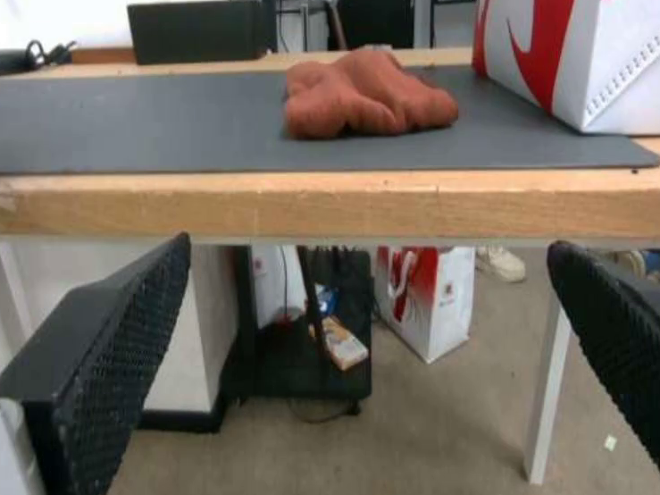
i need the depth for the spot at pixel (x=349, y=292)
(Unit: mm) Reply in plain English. In camera coordinates, the spot at pixel (x=349, y=292) has a depth of 1581 mm.
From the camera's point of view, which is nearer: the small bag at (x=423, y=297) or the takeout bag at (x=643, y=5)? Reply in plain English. Out of the small bag at (x=423, y=297) and the takeout bag at (x=643, y=5), closest to the camera is the takeout bag.
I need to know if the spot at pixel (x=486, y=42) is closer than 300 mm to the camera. No
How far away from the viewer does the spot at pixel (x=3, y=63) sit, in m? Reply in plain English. The spot at pixel (x=3, y=63) has a depth from the camera of 0.740 m.
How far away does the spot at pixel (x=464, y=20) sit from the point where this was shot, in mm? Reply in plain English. The estimated depth of the spot at pixel (x=464, y=20) from the camera is 2487 mm.
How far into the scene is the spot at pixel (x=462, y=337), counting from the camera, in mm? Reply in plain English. Looking through the camera, the spot at pixel (x=462, y=337) is about 1477 mm away.
